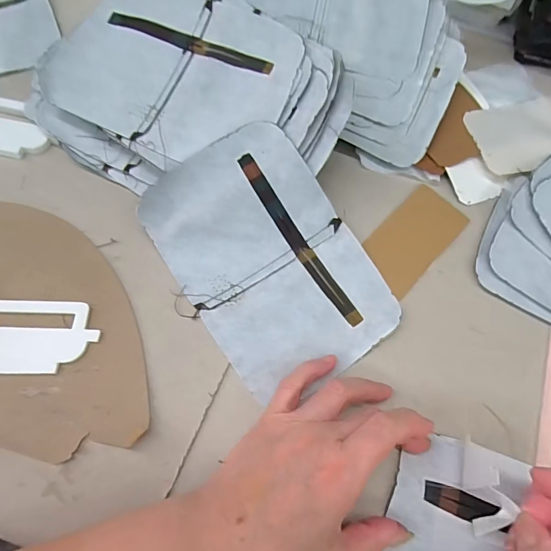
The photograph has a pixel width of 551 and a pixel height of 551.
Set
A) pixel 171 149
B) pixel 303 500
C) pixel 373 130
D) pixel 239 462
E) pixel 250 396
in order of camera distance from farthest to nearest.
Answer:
pixel 373 130 > pixel 171 149 > pixel 250 396 > pixel 239 462 > pixel 303 500

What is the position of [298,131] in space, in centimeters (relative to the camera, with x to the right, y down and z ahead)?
(1.7, -10.8, 30.5)

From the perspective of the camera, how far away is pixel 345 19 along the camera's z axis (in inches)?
13.40

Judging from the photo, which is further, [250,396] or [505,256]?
[505,256]

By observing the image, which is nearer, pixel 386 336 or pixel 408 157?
pixel 386 336

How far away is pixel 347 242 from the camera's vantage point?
320mm

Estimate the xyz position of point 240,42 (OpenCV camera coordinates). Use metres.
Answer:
(-0.027, -0.181, 0.314)

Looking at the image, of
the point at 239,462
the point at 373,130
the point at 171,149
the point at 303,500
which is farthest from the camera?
the point at 373,130

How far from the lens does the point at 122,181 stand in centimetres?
33.5

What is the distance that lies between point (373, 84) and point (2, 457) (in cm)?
38.8

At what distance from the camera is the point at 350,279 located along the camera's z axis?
1.029 ft

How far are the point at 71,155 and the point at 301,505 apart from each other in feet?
1.042

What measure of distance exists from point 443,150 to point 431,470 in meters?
0.255

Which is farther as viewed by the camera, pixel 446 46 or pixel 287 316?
pixel 446 46

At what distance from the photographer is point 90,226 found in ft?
1.054

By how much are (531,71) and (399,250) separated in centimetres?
24.3

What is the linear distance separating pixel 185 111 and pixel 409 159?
0.190 metres

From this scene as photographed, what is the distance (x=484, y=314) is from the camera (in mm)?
310

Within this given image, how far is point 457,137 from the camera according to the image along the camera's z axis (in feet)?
1.165

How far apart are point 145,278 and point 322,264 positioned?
13.7 centimetres

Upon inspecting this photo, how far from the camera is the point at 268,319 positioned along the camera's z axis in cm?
29.9

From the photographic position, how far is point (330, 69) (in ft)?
0.970

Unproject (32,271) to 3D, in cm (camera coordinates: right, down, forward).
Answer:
(-19.5, -0.3, 32.5)
